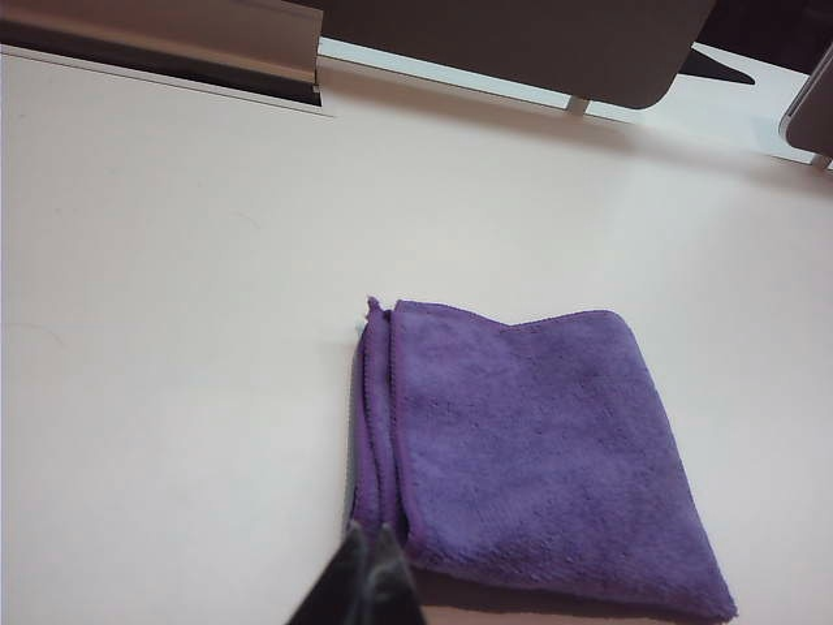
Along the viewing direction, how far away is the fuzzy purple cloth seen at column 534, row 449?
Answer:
~24.6 centimeters.
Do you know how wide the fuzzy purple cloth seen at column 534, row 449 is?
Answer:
~14.2 centimeters.
